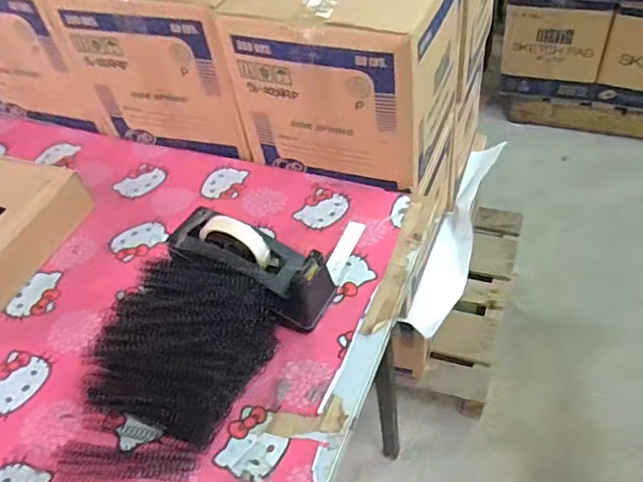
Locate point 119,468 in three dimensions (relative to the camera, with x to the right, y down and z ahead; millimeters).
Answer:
(-218, 249, 616)

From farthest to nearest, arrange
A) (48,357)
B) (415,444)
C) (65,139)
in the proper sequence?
(415,444) > (65,139) > (48,357)

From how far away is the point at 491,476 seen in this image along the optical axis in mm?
1192

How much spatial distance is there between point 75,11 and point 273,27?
12.40 inches

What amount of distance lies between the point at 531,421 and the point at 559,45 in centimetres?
123.1

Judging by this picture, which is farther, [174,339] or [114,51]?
[114,51]

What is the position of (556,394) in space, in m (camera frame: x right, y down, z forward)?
(0.594, 0.388, 1.311)

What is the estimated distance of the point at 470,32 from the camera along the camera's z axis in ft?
3.22

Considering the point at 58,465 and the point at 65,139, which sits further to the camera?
the point at 65,139

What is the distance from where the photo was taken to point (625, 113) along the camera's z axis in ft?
5.93

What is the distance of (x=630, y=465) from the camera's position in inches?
46.86

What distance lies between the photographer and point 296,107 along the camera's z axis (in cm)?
81.9

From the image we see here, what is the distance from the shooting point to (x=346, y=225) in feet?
2.68

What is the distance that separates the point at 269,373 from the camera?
666mm

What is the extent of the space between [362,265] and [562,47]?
55.90 inches

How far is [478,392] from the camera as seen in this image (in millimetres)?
1262

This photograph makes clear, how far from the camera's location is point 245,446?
605mm

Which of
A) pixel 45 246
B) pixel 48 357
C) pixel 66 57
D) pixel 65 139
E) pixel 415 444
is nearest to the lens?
pixel 48 357

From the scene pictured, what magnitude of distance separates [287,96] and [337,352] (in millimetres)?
380

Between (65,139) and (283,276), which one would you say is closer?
(283,276)

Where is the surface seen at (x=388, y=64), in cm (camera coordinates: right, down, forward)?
(8.8, -22.8, 70.5)

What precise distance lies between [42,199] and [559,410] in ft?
3.88

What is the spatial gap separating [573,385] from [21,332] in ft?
3.94
